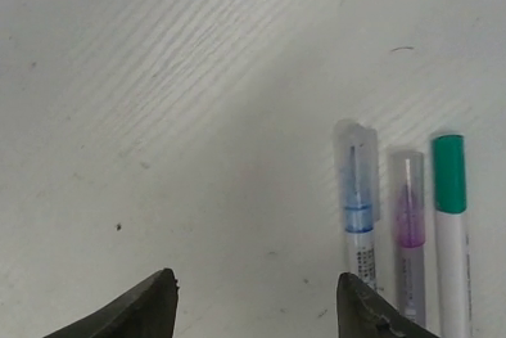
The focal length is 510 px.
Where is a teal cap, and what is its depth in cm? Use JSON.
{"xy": [448, 148], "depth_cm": 20.0}
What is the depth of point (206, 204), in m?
0.215
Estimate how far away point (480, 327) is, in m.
0.234
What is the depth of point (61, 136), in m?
0.206
